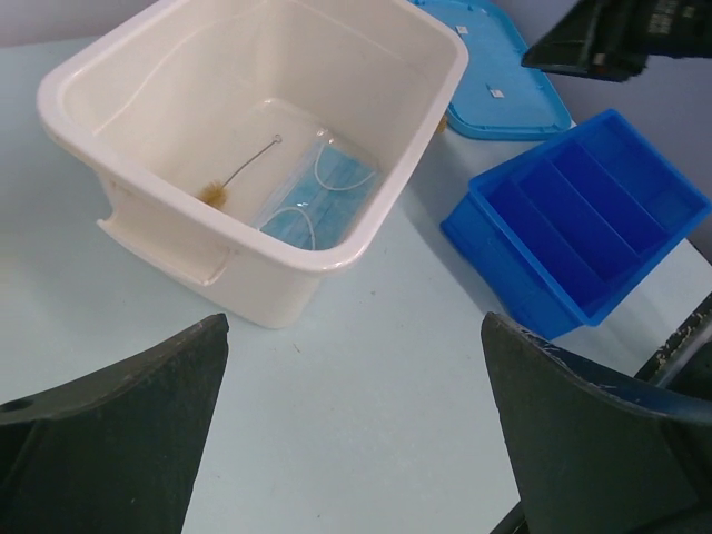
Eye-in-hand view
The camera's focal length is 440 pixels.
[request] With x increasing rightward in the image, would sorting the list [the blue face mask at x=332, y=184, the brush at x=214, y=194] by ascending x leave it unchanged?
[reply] no
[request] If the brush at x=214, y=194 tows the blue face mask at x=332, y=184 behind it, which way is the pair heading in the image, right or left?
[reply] left
